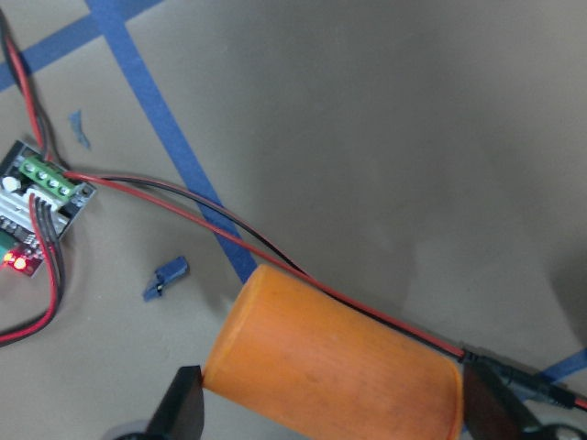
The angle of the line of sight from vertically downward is 7 deg.
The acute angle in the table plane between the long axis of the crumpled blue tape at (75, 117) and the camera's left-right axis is 78 deg.
